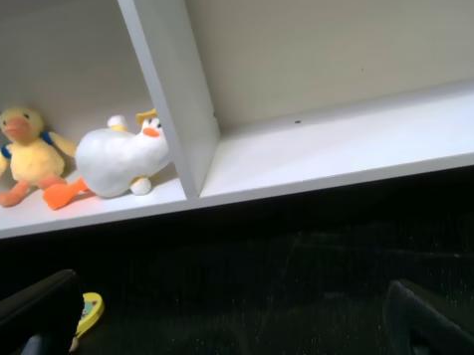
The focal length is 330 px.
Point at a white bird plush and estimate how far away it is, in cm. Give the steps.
Position in the image: (120, 156)
Endpoints: (98, 129), (110, 196)
Apparent size = sqrt((110 - 98)^2 + (196 - 129)^2) = 68 px
Real size: about 7.4 cm
Distance = focal length * real size / apparent size = 330 * 7.4 / 68 = 35.9 cm
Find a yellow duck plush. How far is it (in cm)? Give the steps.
Position in the image: (30, 152)
Endpoints: (21, 200), (41, 117)
Apparent size = sqrt((41 - 21)^2 + (200 - 117)^2) = 85 px
Real size: about 11.7 cm
Distance = focal length * real size / apparent size = 330 * 11.7 / 85 = 45.4 cm
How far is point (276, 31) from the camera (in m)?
0.429
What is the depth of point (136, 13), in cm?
25.7
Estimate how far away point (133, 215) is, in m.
0.341
